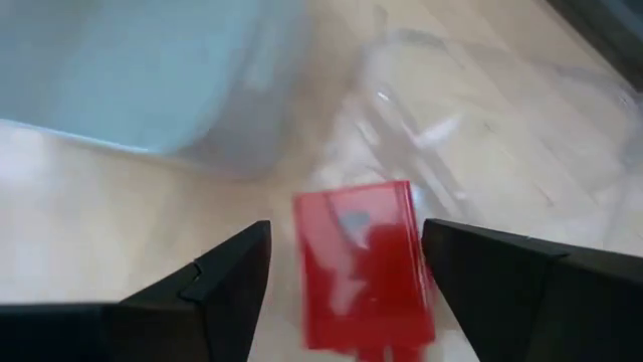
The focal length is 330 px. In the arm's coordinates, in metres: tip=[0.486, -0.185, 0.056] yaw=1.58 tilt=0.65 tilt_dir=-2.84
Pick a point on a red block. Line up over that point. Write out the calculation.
Red block: at (367, 263)
Spot straight below the gripper: (356, 239)
Gap right in the picture ≈ 0.003 m
Gap up in the picture ≈ -0.008 m
Picture right, in the arm's axes = (cos(yaw), sin(yaw)) = (cos(1.58), sin(1.58)) = (-0.009, 1.000)
Picture up, in the arm's axes = (-sin(yaw), cos(yaw)) = (-1.000, -0.009)
Move = gap right · picture right + gap up · picture up = 0.003 · (-0.009, 1.000) + (-0.008) · (-1.000, -0.009) = (0.008, 0.003) m
New position = tip + move = (0.486, -0.185) + (0.008, 0.003) = (0.494, -0.182) m
Distance to move = √(0.008² + 0.003²) = 0.009 m
Already lined up (within 0.02 m)? 0.009 < 0.02, so yes
